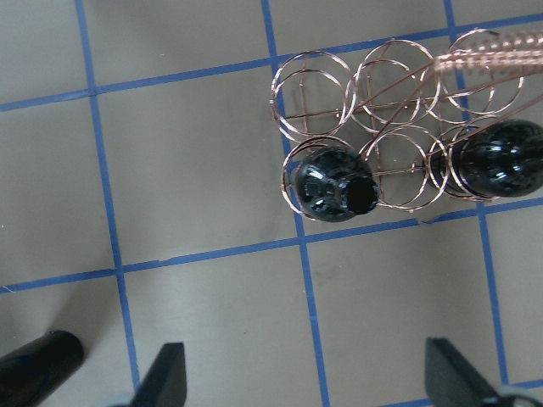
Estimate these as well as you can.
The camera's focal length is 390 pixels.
* **the bottle at column 336, row 188 grip opening:** 0.068 metres
* **the bottle at column 336, row 188 z-depth:** 0.283 metres
